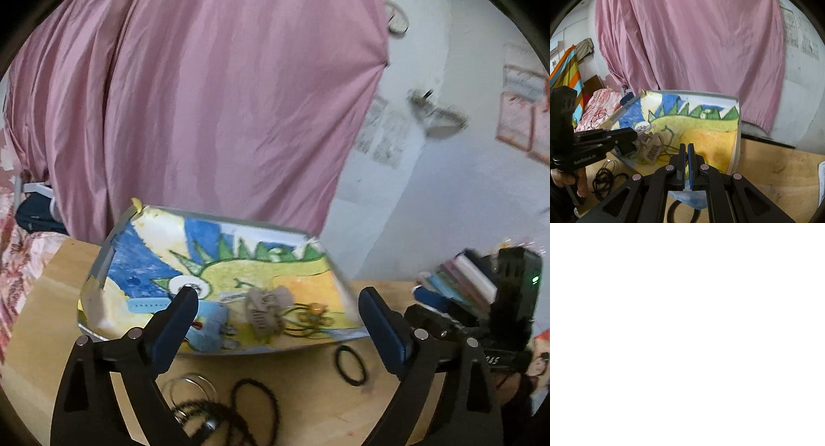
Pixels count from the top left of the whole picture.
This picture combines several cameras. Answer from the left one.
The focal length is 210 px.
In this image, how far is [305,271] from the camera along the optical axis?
14.23 inches

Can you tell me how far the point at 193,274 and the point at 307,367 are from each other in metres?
0.19

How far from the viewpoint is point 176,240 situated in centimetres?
31.8

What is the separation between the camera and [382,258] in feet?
3.76

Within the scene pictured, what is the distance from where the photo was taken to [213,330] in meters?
0.17

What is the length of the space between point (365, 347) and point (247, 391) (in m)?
0.18

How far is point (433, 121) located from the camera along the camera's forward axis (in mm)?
818

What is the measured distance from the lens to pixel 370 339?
269 millimetres

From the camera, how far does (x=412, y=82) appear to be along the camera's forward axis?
0.70m

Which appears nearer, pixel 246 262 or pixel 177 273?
pixel 177 273

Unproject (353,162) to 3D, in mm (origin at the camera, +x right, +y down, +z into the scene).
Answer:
(353, -317, 893)

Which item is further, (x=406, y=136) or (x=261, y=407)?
(x=406, y=136)

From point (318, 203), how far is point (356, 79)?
54.5 cm

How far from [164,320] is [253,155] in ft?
2.32

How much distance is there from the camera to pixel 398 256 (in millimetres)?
1040

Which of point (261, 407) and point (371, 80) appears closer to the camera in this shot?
point (261, 407)

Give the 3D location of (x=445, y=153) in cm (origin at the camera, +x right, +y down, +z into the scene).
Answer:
(87.2, -40.7, 77.4)
